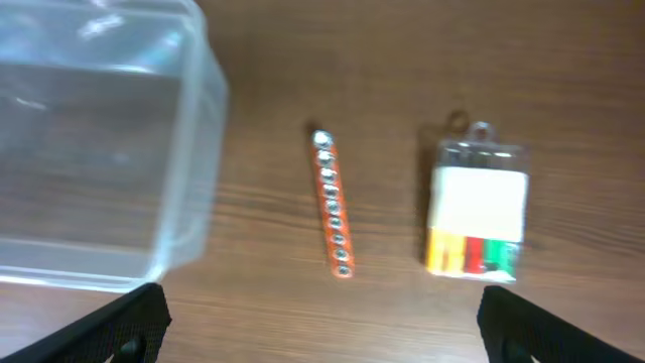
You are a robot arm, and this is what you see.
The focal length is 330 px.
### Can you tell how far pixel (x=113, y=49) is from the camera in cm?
26.6

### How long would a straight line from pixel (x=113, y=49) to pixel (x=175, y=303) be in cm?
21.6

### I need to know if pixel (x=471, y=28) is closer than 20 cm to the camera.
No.

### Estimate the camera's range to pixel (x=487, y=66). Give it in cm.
30.3

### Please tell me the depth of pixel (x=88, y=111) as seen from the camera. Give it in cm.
30.0

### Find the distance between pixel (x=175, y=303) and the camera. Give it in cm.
27.3

